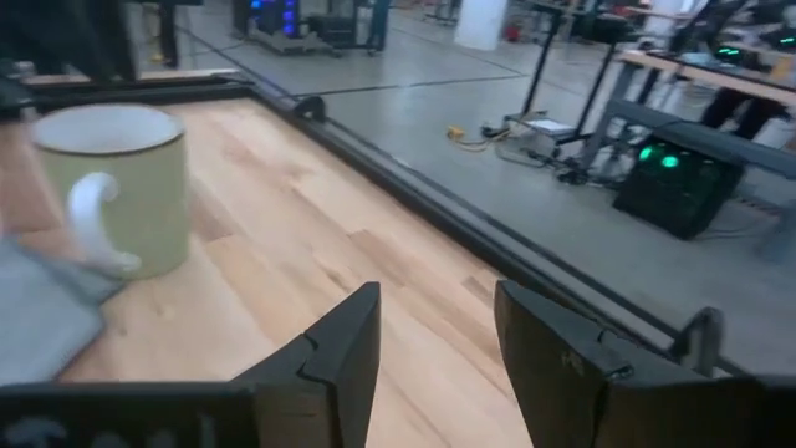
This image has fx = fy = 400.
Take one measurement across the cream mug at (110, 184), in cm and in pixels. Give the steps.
True span ≈ 13.4 cm
Edge pixels: (106, 103), (116, 270)
Apparent span = √((116 − 106)² + (270 − 103)²) = 167 px
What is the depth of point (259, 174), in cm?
50.7
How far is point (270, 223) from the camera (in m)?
0.426
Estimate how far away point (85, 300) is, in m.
0.296
